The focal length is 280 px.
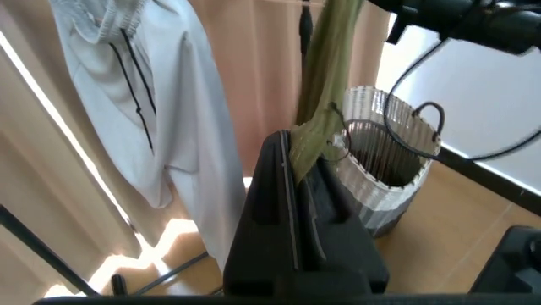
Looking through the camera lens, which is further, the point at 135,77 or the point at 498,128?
the point at 498,128

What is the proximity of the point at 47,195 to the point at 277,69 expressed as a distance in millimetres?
869

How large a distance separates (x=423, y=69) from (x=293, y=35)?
2.323 feet

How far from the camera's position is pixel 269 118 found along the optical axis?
3.797 ft

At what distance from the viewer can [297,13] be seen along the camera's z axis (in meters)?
0.976

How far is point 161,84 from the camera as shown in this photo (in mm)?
432

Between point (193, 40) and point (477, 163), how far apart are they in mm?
1448

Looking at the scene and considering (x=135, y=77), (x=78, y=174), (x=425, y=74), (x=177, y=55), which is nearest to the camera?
(x=177, y=55)

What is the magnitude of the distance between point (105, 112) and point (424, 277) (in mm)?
1149

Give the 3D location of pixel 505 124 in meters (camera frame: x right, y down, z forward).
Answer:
(1.012, -0.118, 1.165)

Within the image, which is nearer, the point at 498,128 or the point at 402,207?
the point at 402,207

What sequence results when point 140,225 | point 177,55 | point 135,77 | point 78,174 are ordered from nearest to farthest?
point 177,55 < point 135,77 < point 78,174 < point 140,225

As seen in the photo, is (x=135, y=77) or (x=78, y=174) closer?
(x=135, y=77)

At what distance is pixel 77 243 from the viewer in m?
0.955

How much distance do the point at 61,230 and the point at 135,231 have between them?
233 millimetres

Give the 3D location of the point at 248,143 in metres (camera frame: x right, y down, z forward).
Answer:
(-0.087, -0.036, 1.171)

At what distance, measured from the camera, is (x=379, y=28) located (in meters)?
1.303

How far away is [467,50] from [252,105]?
0.918 meters

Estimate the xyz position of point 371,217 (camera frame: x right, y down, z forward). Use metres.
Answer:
(0.342, 0.217, 0.914)

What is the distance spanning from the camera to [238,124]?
1.086m

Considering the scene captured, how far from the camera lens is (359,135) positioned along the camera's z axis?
1250mm

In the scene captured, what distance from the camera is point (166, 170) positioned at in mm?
649

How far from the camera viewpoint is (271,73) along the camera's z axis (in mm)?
1048
